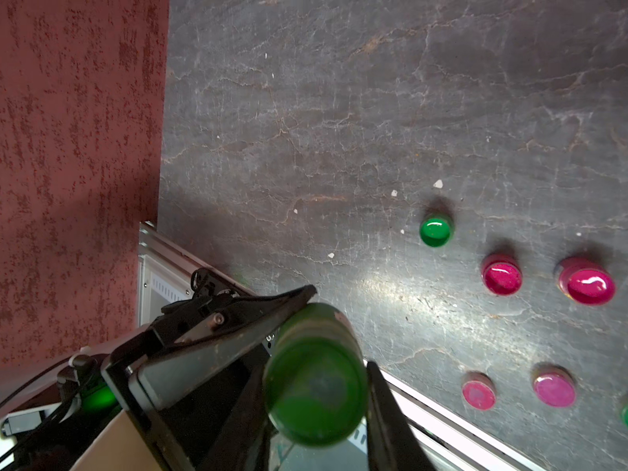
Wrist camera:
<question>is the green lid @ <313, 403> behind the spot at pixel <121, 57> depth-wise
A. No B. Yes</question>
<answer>A</answer>
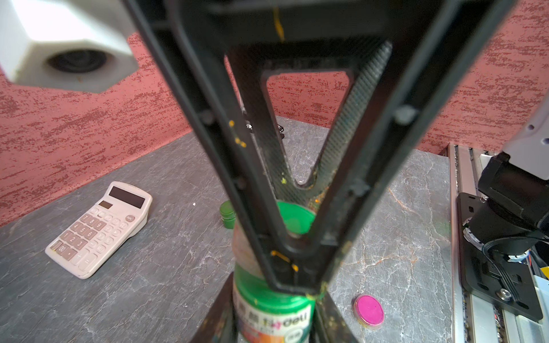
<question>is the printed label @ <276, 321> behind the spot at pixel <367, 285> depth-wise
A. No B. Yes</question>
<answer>A</answer>
